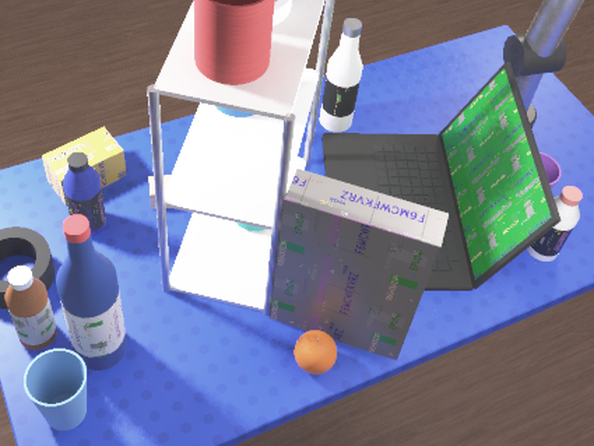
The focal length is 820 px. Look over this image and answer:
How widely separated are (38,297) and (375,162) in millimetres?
621

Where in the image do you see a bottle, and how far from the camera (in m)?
[343, 80], 1.376 m

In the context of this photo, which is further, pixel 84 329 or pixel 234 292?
pixel 234 292

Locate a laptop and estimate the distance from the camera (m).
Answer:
(461, 181), 1.385 m

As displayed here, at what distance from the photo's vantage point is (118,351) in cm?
116.2

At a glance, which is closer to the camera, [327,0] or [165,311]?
[327,0]

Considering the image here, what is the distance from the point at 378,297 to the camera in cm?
111.0

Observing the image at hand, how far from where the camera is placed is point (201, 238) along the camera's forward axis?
1312 mm

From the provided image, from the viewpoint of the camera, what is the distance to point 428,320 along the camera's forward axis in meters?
1.27

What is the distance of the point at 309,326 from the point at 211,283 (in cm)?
16.6

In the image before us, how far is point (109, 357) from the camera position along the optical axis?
115.4cm

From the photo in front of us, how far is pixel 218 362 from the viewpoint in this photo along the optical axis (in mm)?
1198

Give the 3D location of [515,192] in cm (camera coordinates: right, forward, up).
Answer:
(33.2, 125.2, 4.7)

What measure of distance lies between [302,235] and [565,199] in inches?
17.55

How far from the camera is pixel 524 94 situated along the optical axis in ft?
4.72

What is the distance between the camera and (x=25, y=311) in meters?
1.10

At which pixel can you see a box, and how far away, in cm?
(352,262), 106.6 cm

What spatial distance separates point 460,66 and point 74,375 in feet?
3.13

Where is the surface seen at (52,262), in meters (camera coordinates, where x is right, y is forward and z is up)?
(-0.371, 1.239, -0.059)
